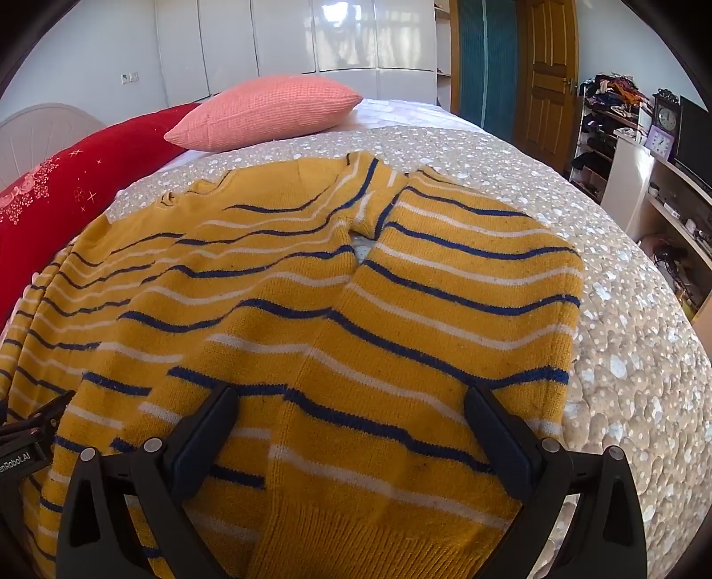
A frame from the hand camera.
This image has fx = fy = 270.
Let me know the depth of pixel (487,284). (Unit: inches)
5.8 in.
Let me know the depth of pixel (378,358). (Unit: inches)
4.8 in.
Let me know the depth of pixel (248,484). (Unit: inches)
3.3 in.
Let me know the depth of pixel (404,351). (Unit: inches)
4.9 in.
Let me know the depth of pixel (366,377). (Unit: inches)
4.5 in.
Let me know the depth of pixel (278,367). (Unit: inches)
4.6 in.
